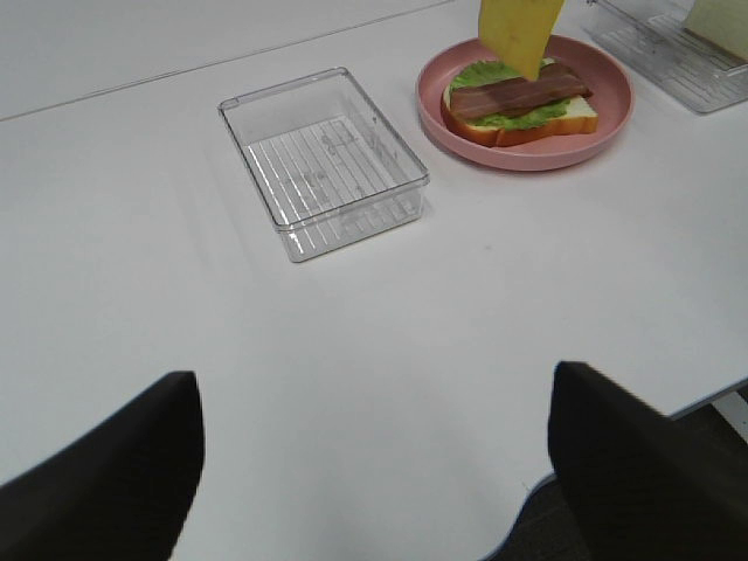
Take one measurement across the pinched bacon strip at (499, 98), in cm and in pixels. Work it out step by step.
Actual size ≈ 13.0 cm
Endpoints: (451, 111), (578, 78)
Size in the image = √((578 − 451)² + (111 − 78)²) = 131 px
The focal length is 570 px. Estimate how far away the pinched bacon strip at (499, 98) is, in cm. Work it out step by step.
Depth = focal length × actual size ÷ size in the image = 570 × 13.0 ÷ 131 = 56.6 cm
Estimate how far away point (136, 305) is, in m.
0.46
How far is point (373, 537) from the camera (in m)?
0.33
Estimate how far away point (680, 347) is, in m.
0.41
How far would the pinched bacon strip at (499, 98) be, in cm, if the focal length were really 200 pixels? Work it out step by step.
Depth = focal length × actual size ÷ size in the image = 200 × 13.0 ÷ 131 = 19.8 cm
